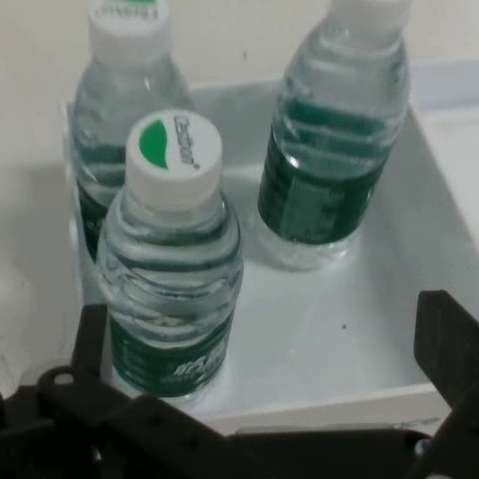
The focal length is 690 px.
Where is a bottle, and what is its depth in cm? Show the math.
Location: (344, 95)
Edges: (279, 96), (400, 129)
Span in pixels = √((400 − 279)² + (129 − 96)²) = 125 px
Real span ≈ 5.8 cm
Distance = focal length × real span ÷ span in pixels = 690 × 5.8 ÷ 125 = 32.0 cm
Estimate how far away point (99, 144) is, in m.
0.303
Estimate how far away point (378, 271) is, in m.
0.418
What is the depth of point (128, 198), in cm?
24.5
